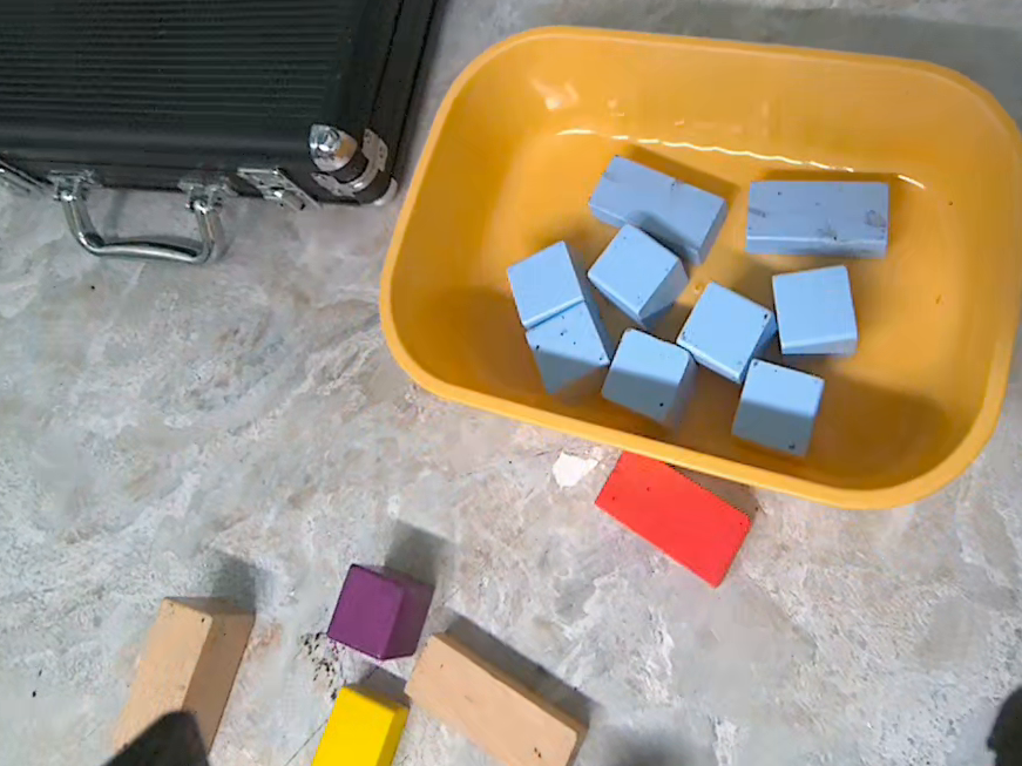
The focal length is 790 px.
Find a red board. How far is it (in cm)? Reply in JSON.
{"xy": [651, 496], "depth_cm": 33.3}
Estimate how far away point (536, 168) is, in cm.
41.1
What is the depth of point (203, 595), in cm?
38.2
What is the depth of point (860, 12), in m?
0.40
